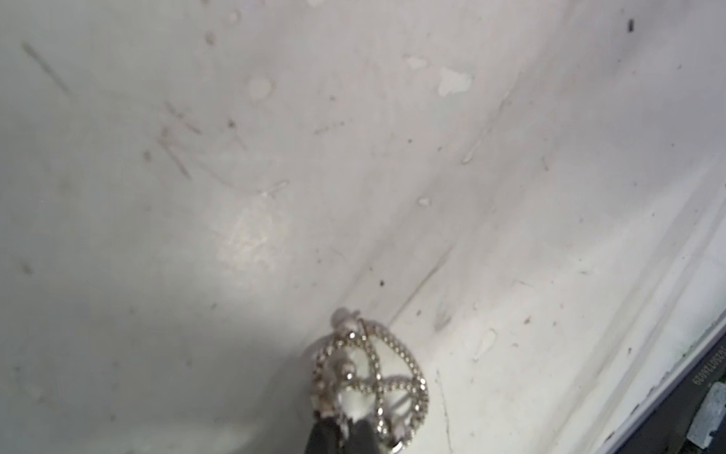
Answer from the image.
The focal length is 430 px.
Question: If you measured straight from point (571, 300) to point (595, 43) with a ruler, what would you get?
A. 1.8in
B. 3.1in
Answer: B.

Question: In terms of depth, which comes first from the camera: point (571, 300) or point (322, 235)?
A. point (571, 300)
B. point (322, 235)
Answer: B.

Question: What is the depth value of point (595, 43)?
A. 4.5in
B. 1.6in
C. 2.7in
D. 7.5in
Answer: A.

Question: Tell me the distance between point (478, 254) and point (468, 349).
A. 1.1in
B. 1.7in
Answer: A.

